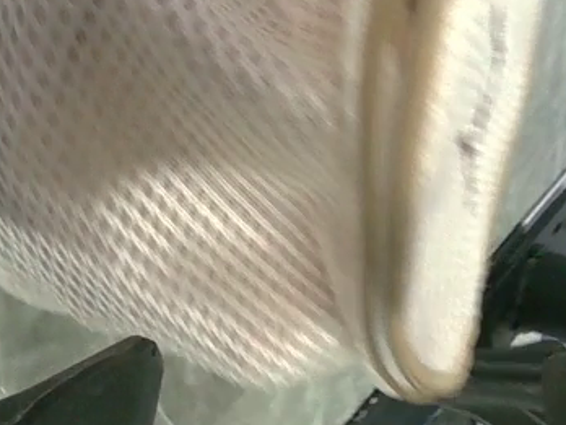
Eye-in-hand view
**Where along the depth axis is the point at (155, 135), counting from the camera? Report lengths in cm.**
14.4 centimeters

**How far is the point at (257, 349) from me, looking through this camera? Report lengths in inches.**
6.1 inches

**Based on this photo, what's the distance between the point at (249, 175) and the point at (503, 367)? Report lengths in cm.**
13.8 centimeters

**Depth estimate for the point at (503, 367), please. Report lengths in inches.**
9.2 inches

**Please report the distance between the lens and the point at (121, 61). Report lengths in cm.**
14.2 centimeters

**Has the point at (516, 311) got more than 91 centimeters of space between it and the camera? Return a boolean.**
false

